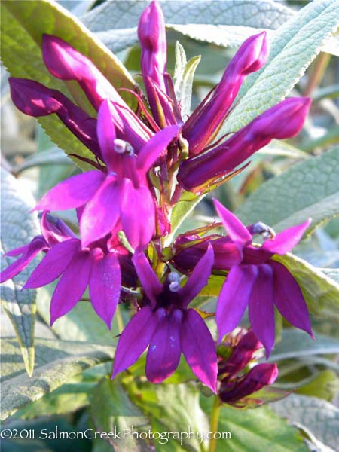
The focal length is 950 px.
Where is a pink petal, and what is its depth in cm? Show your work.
Location: (263, 307)
Opposite edges: (262, 264), (266, 357)
Apparent span = √((266 − 262)² + (357 − 264)²) = 93 px
Real span ≈ 1.9 cm
Distance = focal length × real span / apparent span = 950 × 1.9 / 93 = 19.4 cm
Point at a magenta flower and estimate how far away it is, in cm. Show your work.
Location: (169, 326)
Opposite edges: (160, 382), (172, 272)
Apparent span = √((172 − 160)² + (382 − 272)²) = 111 px
Real span ≈ 2.2 cm
Distance = focal length × real span / apparent span = 950 × 2.2 / 111 = 18.8 cm
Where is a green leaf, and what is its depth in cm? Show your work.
Location: (184, 78)
Opposite edges: (178, 42), (184, 117)
Apparent span = √((184 − 178)² + (117 − 42)²) = 75 px
Real span ≈ 1.8 cm
Distance = focal length × real span / apparent span = 950 × 1.8 / 75 = 22.8 cm
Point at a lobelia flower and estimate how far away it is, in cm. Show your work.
Location: (251, 276)
Opposite edges: (214, 200), (312, 337)
Apparent span = √((312 − 214)² + (337 − 200)²) = 168 px
Real span ≈ 3.4 cm
Distance = focal length × real span / apparent span = 950 × 3.4 / 168 = 19.2 cm
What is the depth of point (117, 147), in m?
0.190
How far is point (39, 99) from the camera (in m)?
0.206
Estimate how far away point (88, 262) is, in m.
0.195
